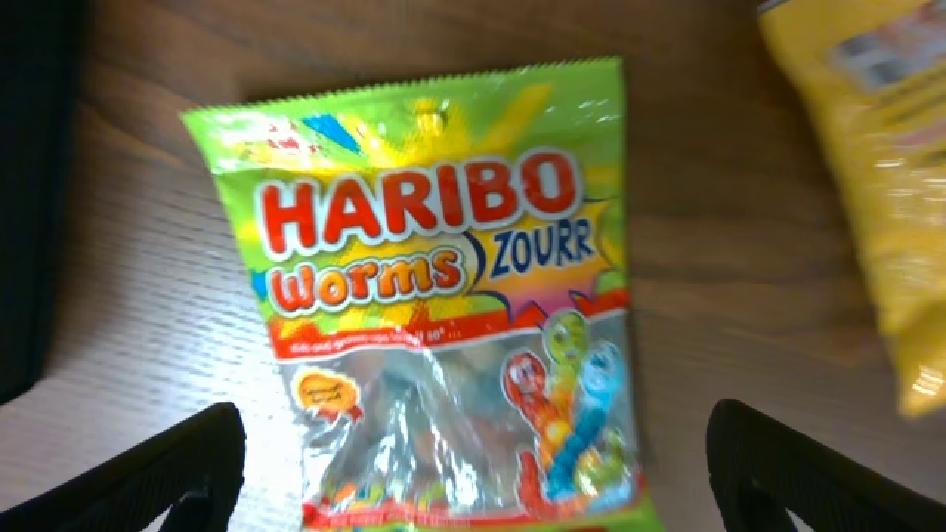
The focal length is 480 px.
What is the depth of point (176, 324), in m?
0.180
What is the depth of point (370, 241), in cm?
15.5
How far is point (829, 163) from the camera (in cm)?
17.5
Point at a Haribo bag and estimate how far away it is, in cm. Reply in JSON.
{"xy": [422, 194], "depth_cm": 15.6}
